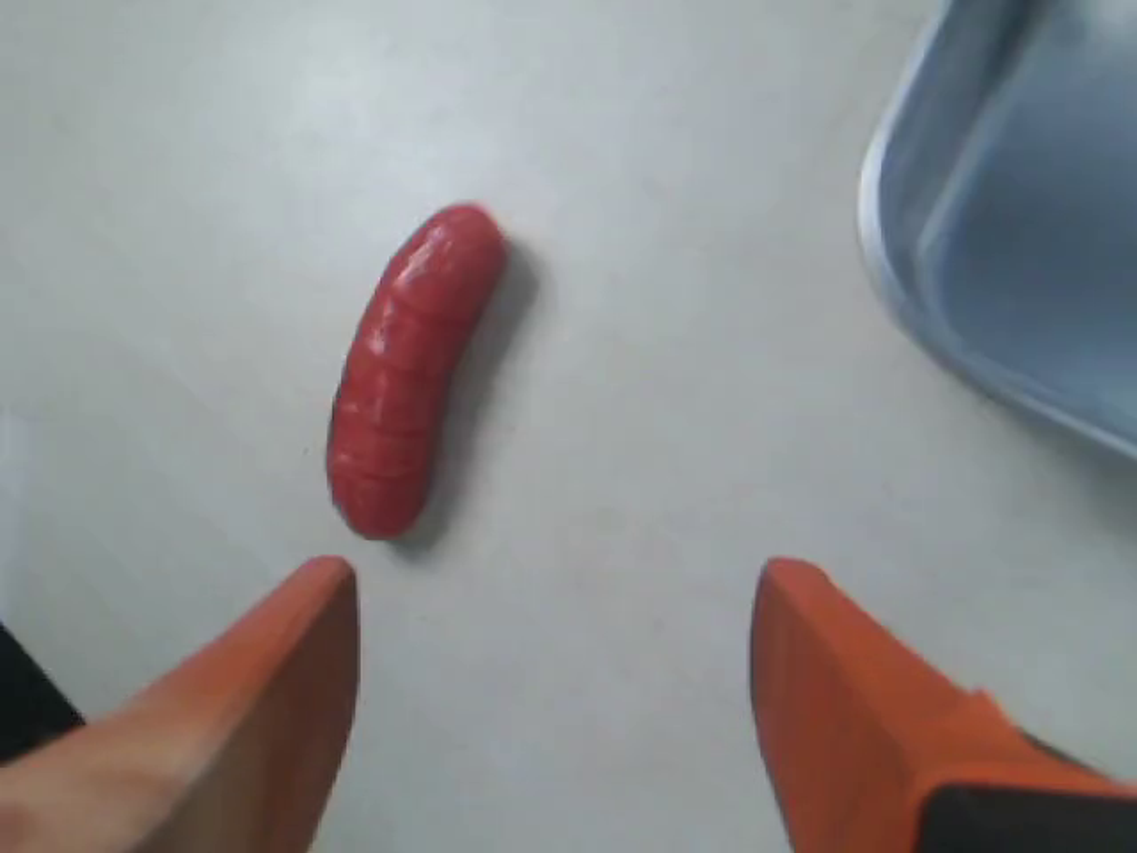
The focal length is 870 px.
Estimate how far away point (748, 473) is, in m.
0.22
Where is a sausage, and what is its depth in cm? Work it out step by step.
Location: (413, 370)
Endpoints: (352, 529), (461, 205)
Apparent size = √((461 − 352)² + (529 − 205)²) = 342 px
True size ≈ 9.1 cm
Distance = focal length × true size / apparent size = 870 × 9.1 / 342 = 23.1 cm
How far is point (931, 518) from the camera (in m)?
0.21
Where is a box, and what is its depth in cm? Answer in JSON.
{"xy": [1020, 214], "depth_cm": 21.2}
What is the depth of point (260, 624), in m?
0.09
